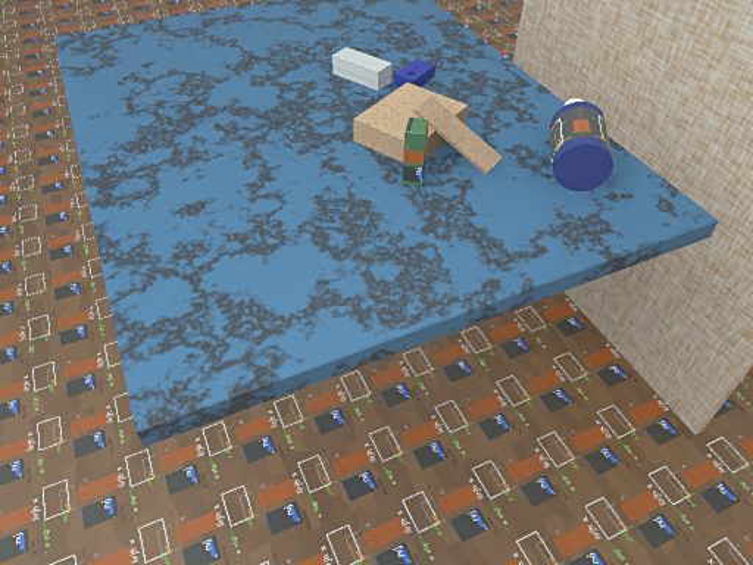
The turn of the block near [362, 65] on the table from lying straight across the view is 37 degrees.
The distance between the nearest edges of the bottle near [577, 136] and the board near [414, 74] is 22.4 cm.
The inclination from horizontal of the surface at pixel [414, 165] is 89 degrees.
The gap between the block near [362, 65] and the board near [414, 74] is 0.9 cm.
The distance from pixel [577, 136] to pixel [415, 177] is 20.1 cm.
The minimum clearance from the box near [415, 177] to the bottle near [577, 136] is 15.8 cm.
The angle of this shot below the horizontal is 46 degrees.
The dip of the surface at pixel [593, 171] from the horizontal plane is 90 degrees.
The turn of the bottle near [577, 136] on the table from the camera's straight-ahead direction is 8 degrees.
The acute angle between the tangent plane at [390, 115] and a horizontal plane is 0 degrees.
